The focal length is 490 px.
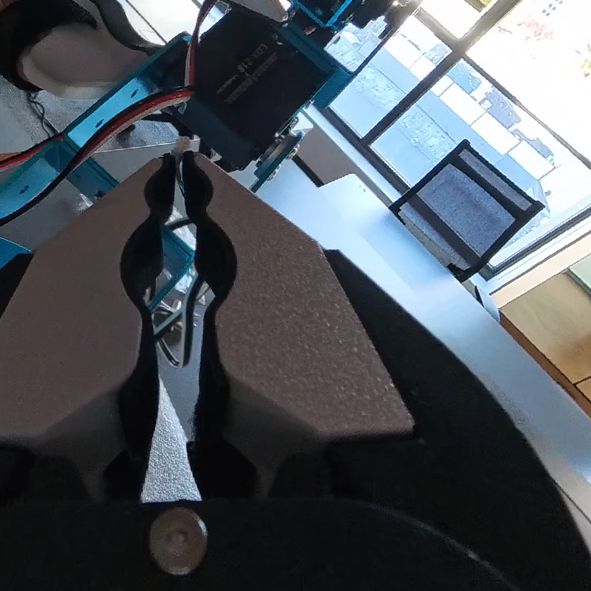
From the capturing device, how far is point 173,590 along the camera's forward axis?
52 millimetres

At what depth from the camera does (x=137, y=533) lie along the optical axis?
0.054 m

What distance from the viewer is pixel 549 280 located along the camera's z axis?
282.5cm

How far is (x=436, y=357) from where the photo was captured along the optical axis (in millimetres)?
84

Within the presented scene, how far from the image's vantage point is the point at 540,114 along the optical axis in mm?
3128

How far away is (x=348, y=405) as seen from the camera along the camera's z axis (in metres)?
0.075

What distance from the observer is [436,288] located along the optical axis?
1.832 m

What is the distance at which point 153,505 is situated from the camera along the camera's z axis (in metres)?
0.056

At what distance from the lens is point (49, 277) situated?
0.082 meters
